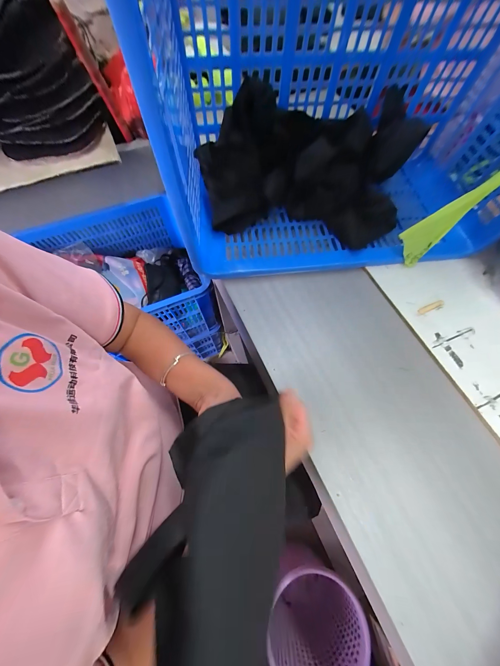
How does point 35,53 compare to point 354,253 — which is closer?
point 354,253

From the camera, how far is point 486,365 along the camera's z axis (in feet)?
1.333

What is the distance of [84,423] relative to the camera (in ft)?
0.666

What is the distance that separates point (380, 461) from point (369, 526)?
0.287 ft

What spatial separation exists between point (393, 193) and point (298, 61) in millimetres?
333

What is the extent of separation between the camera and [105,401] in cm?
23.1

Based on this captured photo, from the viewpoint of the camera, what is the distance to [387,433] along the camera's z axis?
37.0cm

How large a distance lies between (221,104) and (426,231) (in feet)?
1.545

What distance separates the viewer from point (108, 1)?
166 mm

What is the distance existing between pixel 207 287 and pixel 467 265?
599 millimetres

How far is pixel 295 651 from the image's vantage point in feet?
2.246

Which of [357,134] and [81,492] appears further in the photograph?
[357,134]

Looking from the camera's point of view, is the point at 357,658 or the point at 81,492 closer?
the point at 81,492

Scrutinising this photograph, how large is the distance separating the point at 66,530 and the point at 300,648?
1002 millimetres

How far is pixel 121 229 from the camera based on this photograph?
792 mm

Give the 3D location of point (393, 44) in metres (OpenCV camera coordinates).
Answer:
(0.255, -0.516, 0.404)

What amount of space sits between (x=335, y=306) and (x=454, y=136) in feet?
1.609

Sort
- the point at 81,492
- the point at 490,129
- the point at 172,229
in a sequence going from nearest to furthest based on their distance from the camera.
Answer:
1. the point at 81,492
2. the point at 490,129
3. the point at 172,229

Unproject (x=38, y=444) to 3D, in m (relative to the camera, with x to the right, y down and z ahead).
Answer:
(-0.157, 0.083, 0.168)

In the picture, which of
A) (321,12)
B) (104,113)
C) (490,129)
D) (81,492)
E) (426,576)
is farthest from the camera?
(104,113)

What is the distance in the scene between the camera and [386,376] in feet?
1.309

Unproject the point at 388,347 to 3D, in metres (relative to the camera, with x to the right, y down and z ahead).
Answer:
(0.251, 0.026, 0.409)

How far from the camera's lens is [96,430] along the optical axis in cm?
21.5
